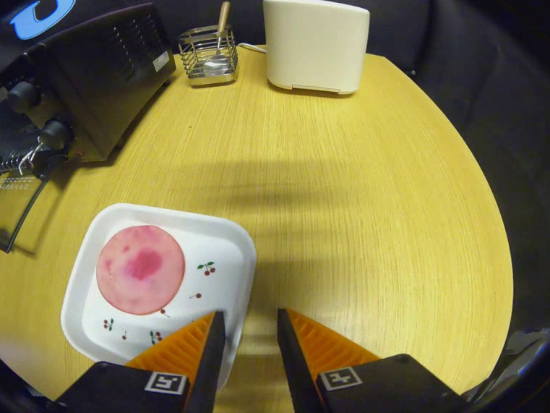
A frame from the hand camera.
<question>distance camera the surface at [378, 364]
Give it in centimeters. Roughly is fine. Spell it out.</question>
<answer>Seven centimetres.</answer>
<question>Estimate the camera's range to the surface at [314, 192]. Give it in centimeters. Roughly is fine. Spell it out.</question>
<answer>Twenty centimetres.</answer>
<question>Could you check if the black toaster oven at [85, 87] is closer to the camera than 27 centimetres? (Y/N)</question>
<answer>Y.</answer>
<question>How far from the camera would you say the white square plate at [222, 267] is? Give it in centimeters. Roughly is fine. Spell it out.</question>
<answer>Seventeen centimetres.</answer>
